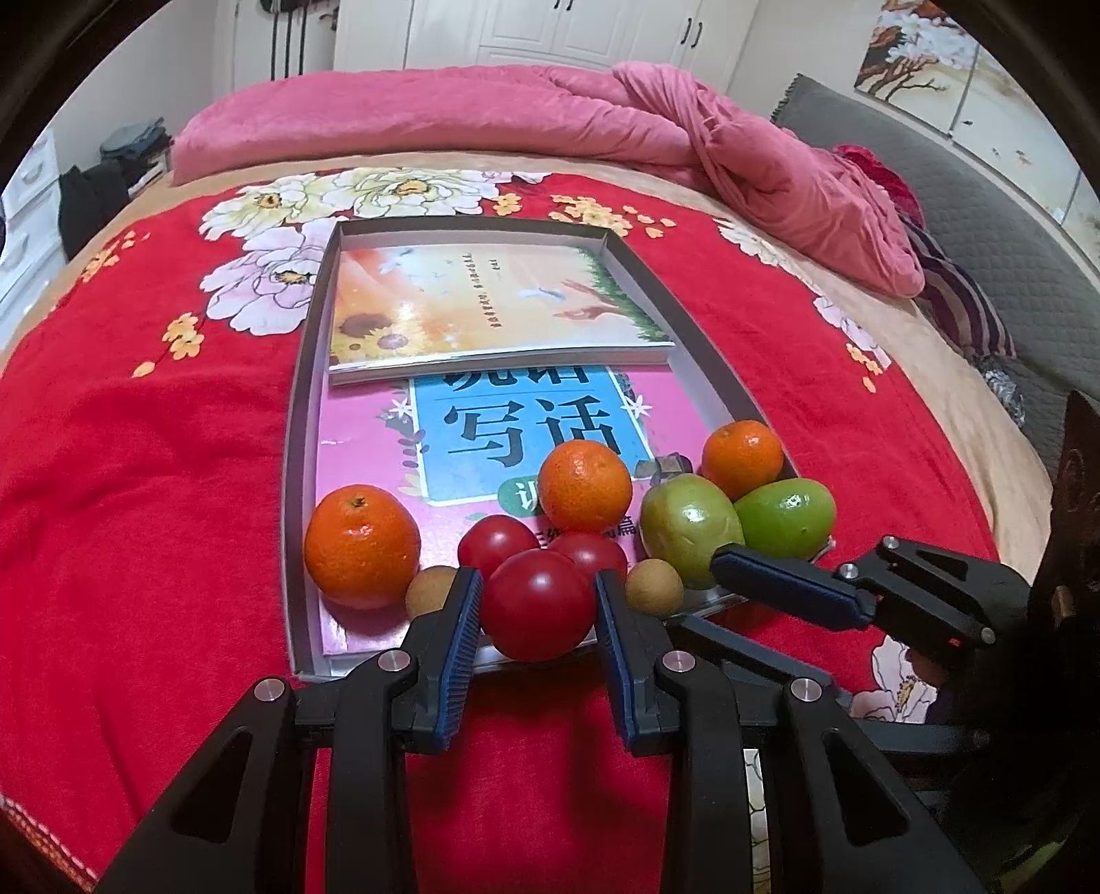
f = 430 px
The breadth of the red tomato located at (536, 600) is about 3.0 cm.
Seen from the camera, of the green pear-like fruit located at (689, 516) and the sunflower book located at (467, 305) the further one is the sunflower book.
